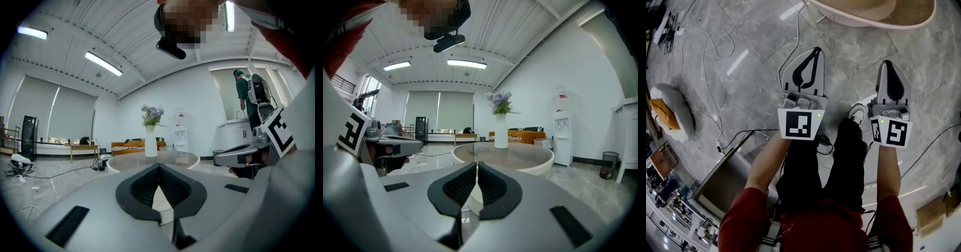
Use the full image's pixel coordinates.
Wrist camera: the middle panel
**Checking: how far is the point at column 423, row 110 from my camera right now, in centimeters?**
Around 311.1 centimeters.

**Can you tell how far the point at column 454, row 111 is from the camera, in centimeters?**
Maybe 350.8 centimeters.

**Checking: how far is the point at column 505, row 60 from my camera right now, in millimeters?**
1881 millimeters from the camera.

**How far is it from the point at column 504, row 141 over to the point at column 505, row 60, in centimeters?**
It's about 258.9 centimeters.

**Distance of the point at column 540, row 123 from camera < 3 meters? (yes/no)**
yes

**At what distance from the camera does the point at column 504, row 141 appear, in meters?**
Maybe 0.483 meters.

